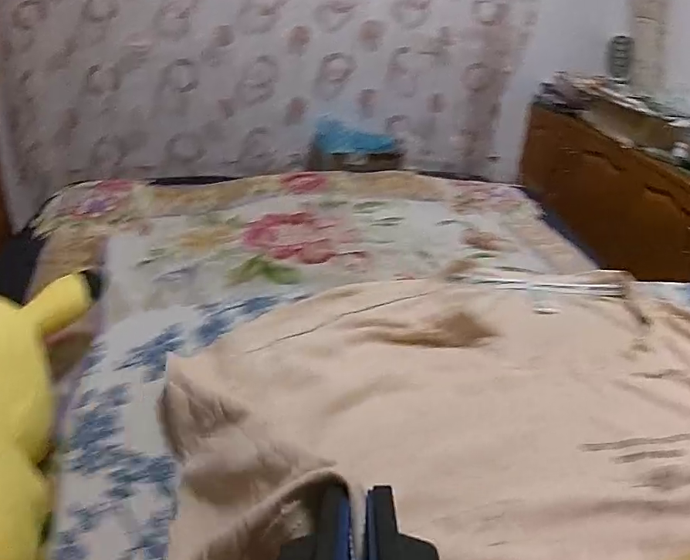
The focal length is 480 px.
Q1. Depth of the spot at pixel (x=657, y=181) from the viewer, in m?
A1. The camera is 1.435 m from the spot at pixel (x=657, y=181).

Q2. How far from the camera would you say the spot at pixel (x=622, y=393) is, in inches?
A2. Its depth is about 11.4 in.

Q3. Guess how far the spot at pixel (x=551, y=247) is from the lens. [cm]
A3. Looks like 119.3 cm.

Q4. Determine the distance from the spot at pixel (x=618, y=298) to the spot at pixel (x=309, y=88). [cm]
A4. Best guess: 177.3 cm.

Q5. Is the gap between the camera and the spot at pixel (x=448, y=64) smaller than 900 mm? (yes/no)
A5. no

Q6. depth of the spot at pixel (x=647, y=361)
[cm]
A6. Maybe 32.2 cm.

